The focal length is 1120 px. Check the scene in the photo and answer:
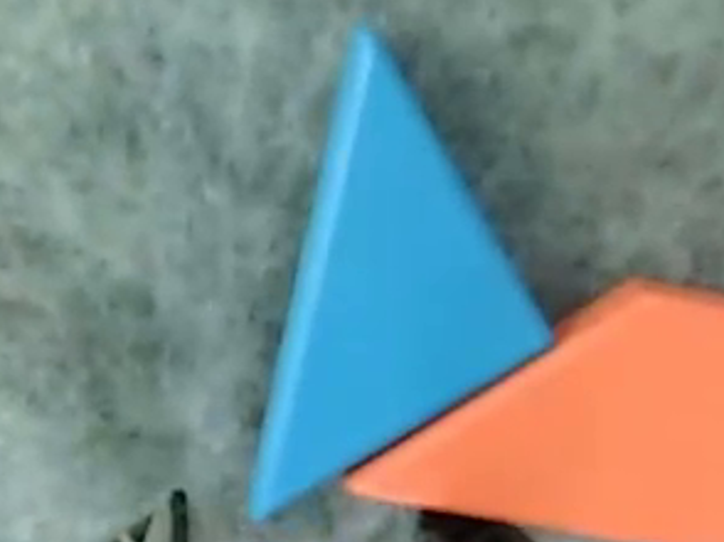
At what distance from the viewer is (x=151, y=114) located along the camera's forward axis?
107 mm

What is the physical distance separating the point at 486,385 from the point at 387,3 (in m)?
0.039

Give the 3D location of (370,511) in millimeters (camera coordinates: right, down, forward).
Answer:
(1, 26, 121)

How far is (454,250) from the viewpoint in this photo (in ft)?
0.362

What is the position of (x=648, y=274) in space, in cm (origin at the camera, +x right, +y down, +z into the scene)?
(3.0, 0.1, 11.9)

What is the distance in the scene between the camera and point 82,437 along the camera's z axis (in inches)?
4.67

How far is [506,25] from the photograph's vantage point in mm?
109

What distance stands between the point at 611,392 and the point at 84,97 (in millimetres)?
60

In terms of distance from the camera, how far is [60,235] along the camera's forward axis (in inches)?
4.37

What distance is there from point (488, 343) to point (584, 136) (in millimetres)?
22

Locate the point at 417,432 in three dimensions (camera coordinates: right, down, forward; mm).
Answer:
(6, 17, 117)

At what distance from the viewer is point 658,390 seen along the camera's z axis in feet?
0.377

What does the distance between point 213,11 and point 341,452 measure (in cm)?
4.5

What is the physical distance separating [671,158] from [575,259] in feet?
0.044

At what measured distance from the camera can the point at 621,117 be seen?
4.45 inches

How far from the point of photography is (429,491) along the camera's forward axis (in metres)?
0.118

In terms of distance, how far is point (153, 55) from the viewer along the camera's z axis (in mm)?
105
